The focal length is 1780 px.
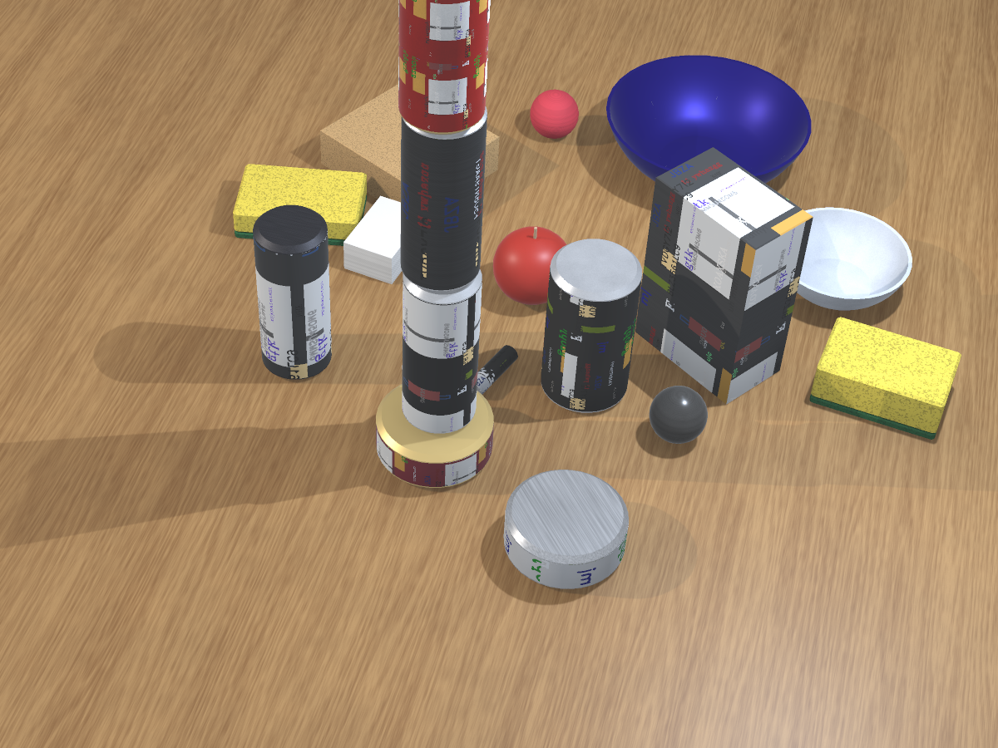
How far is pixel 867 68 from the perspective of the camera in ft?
5.477

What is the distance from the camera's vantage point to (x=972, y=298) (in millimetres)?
1448

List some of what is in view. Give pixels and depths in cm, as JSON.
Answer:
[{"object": "bowl", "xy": [707, 115], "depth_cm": 158.6}]

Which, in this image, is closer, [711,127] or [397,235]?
[397,235]

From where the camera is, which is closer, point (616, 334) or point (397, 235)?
point (616, 334)

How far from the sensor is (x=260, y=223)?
1.271 meters

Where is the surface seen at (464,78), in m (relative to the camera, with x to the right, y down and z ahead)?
(-0.020, -0.174, 1.047)

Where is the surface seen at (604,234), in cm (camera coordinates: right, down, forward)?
(8.8, -11.6, 148.5)

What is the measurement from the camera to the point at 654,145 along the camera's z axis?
1563 millimetres

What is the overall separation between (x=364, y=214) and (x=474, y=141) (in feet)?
1.340

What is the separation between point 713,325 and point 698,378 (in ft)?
0.200

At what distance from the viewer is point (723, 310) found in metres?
1.300

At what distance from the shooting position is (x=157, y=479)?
127.4 centimetres

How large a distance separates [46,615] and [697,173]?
1.811ft

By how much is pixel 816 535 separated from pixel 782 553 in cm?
3.1

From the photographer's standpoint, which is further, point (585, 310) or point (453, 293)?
point (585, 310)

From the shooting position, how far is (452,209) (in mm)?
1123

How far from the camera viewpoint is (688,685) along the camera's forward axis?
116.8 centimetres
